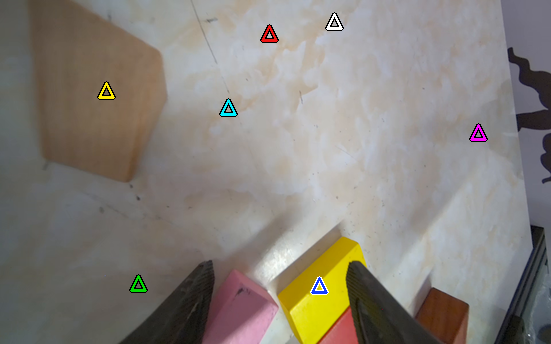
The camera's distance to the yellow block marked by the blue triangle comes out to 11.3 cm.
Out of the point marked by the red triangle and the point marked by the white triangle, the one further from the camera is the point marked by the white triangle.
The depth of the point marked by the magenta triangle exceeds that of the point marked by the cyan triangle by 16.3 cm.
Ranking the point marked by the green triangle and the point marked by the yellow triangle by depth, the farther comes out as the point marked by the green triangle.
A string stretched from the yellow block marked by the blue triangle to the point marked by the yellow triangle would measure 12.9 cm.
